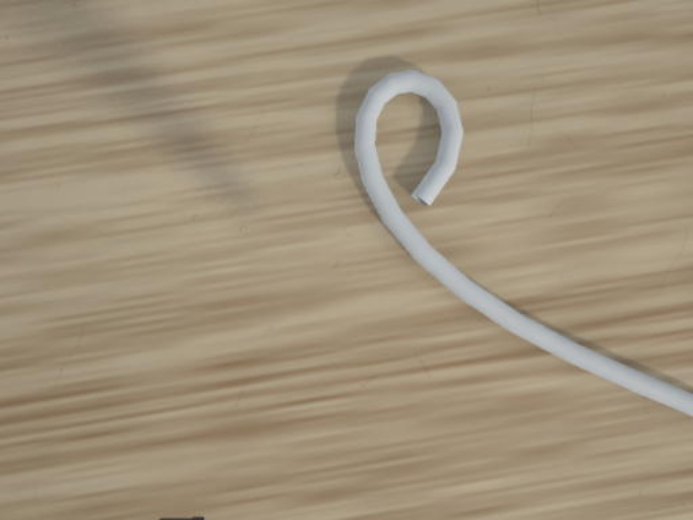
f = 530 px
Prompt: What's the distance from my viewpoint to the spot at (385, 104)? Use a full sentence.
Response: The camera sees the spot at (385, 104) at a depth of 17.0 centimeters.

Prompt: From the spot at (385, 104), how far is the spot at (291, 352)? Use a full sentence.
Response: The distance separating the spot at (385, 104) and the spot at (291, 352) is roughly 8.5 centimeters.

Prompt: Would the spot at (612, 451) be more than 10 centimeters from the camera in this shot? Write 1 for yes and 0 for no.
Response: 1

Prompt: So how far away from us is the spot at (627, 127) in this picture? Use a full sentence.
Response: The range from the camera to the spot at (627, 127) is 17.2 centimeters.

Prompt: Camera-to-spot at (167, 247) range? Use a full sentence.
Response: The spot at (167, 247) is at a depth of 16.8 centimeters.

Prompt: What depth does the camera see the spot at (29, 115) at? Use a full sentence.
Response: Looking through the camera, the spot at (29, 115) is about 16.7 centimeters away.

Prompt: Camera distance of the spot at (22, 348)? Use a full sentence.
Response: From the lens, the spot at (22, 348) is about 16.7 centimeters away.

